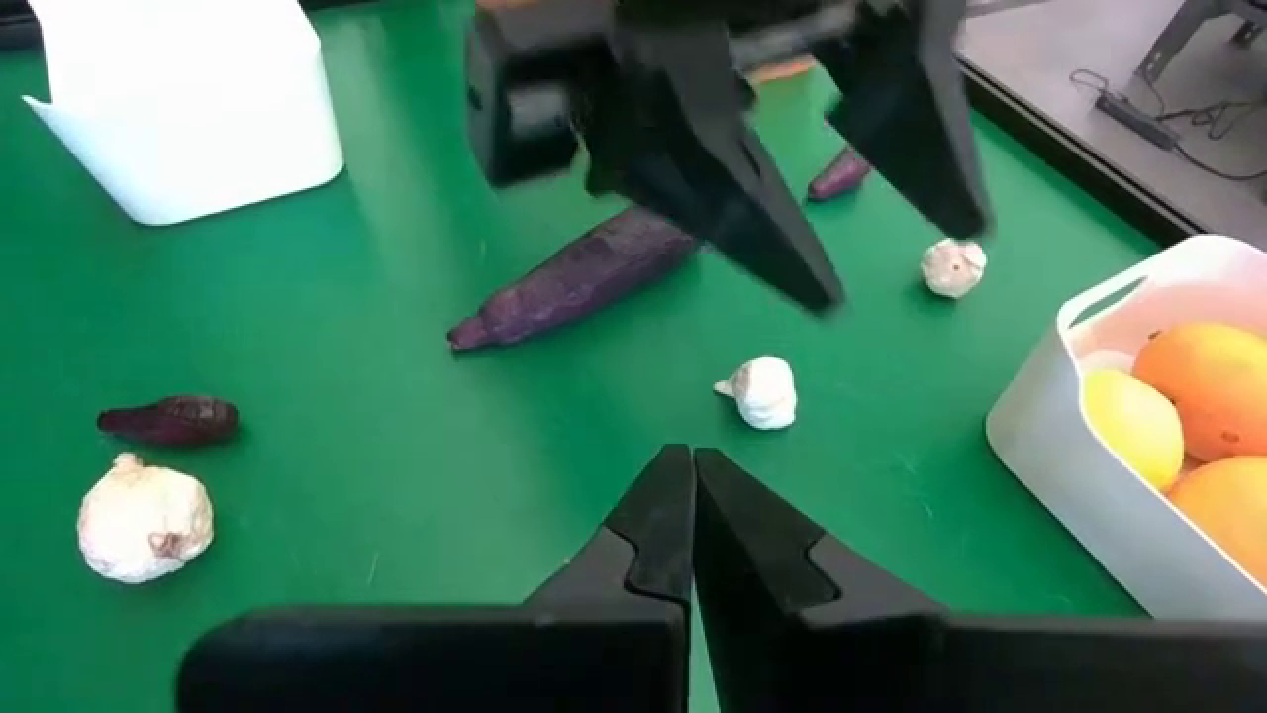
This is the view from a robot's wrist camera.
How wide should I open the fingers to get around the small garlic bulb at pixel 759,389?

3.8 cm

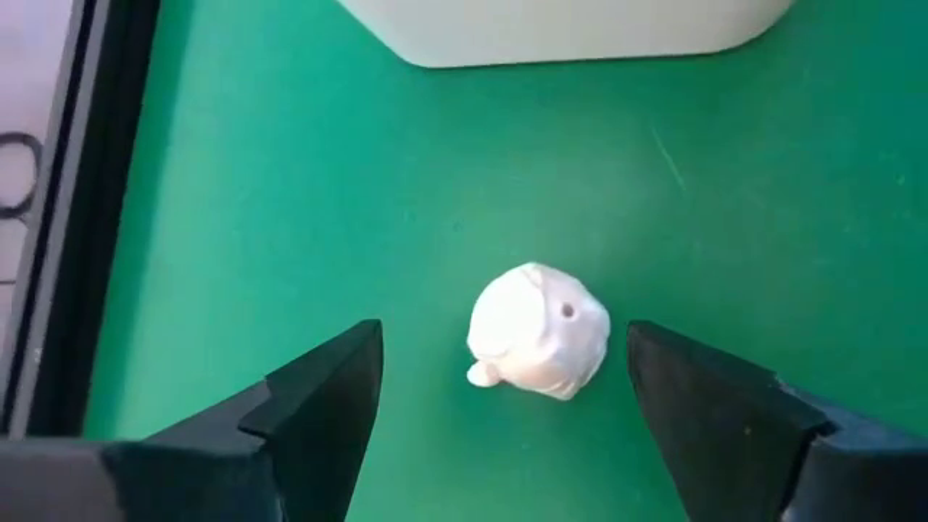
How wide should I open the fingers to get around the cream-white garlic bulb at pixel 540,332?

3.5 cm

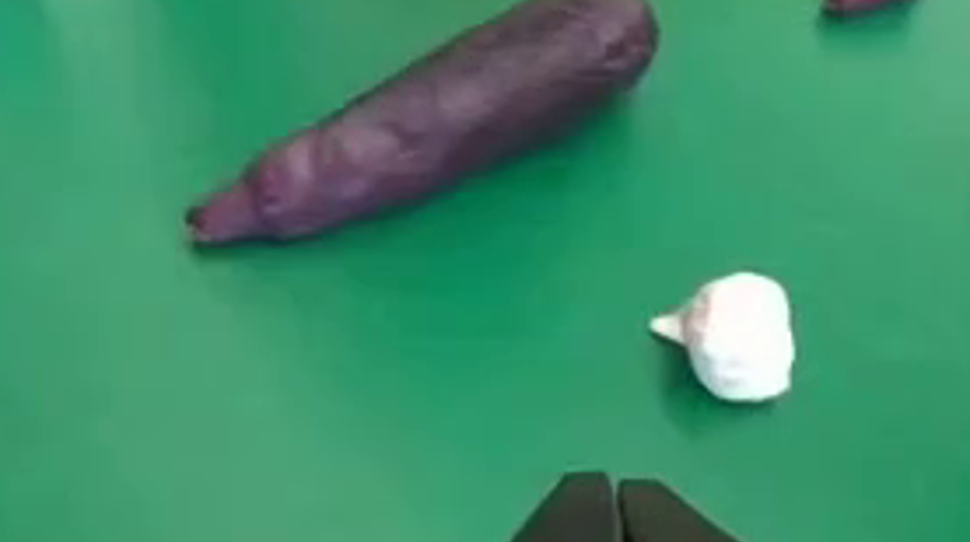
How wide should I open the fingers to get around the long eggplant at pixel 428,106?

3.7 cm

